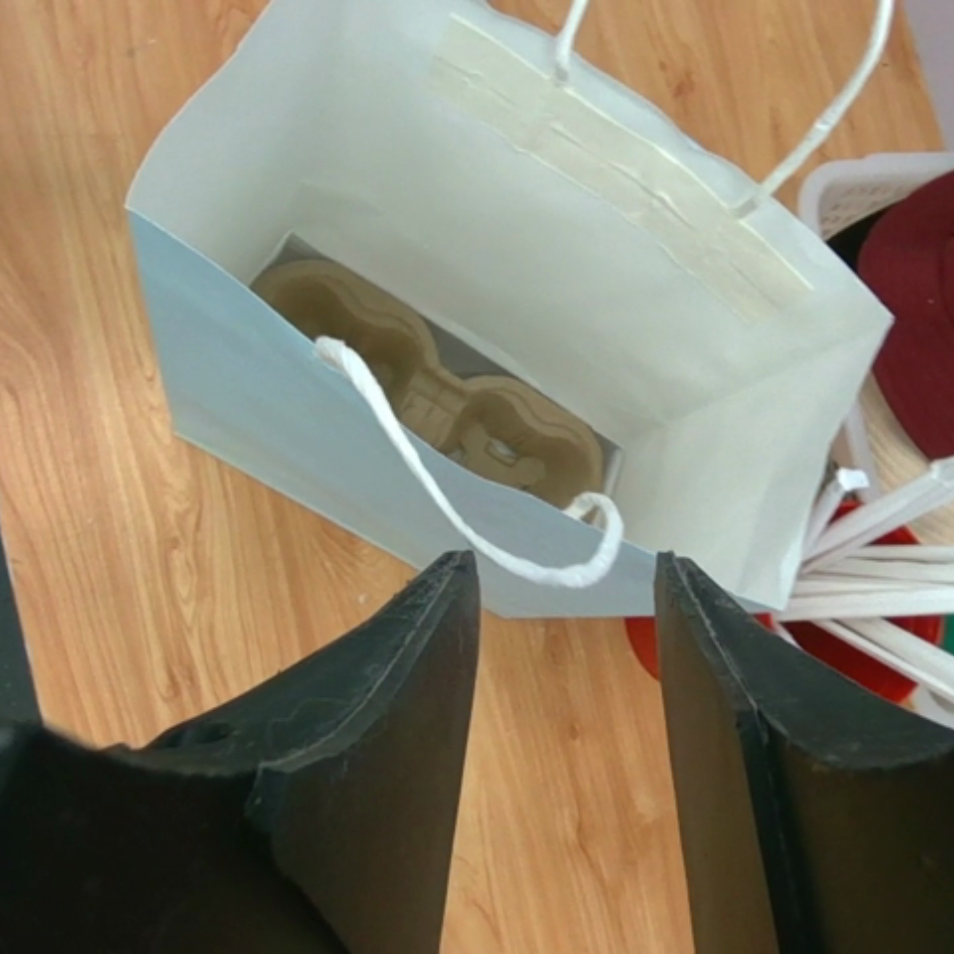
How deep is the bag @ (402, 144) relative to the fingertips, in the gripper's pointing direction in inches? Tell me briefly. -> 8.9 inches along the approach axis.
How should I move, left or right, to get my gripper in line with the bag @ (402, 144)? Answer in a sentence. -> That's left.
